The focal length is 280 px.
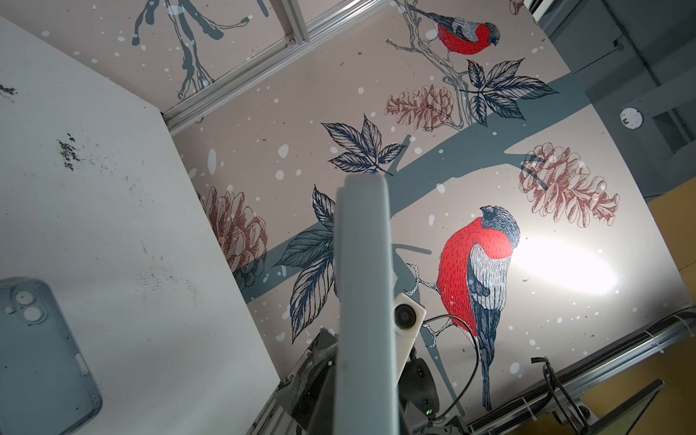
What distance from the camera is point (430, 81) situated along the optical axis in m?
0.70

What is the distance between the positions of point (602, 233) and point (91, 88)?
43.55 inches

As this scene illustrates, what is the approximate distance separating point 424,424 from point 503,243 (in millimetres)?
685

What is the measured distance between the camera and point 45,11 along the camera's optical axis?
1.527 ft

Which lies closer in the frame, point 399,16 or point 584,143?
point 584,143

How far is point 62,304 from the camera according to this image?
0.32 m

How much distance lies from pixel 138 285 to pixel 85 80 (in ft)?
1.28

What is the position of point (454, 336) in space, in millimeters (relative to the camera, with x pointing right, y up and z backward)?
(258, -270, -662)

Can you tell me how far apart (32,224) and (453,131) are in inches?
29.37

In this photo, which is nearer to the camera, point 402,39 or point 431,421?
point 431,421

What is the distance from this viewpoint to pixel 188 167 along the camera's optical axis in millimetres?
780

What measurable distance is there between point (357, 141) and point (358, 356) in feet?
2.26

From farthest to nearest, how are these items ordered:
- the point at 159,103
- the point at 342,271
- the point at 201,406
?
1. the point at 159,103
2. the point at 201,406
3. the point at 342,271

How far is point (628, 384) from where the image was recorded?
637mm

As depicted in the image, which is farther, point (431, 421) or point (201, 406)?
point (201, 406)

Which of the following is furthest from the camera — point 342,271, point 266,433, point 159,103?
point 159,103

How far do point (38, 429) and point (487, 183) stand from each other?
779mm

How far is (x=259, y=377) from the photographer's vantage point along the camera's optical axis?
579 mm

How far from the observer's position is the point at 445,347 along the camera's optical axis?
664 mm

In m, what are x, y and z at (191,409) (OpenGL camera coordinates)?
(-0.224, -0.258, -0.400)

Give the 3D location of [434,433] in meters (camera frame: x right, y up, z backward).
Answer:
(0.020, -0.047, -0.064)

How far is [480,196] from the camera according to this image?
2.172ft

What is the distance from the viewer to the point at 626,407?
46.9 cm
